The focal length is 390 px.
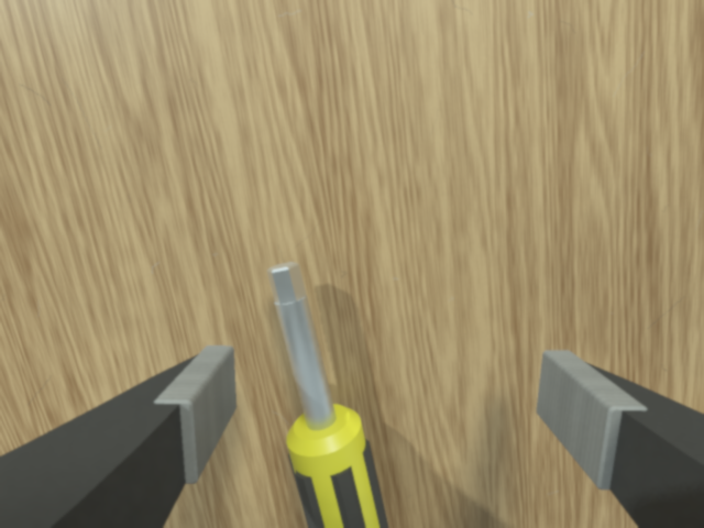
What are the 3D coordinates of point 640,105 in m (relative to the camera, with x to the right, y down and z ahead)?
(0.084, -0.046, 0.112)

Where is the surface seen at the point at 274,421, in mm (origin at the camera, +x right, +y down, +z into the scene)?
(-27, 55, 135)

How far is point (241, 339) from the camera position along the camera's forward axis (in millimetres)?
129

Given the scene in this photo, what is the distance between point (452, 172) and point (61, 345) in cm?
14.0

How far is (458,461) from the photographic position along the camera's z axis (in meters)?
0.138

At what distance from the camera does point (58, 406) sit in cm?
13.4

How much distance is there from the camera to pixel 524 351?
129mm

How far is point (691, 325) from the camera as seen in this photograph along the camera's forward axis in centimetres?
12.6

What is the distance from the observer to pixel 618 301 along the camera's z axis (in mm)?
125

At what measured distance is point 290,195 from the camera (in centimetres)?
11.8

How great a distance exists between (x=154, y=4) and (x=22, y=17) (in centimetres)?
3.8

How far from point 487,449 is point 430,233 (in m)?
0.080

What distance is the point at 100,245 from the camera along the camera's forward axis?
12.2 cm

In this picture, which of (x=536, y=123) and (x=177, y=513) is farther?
(x=177, y=513)

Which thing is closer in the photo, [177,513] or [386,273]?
[386,273]

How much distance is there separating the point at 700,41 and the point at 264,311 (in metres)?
0.149
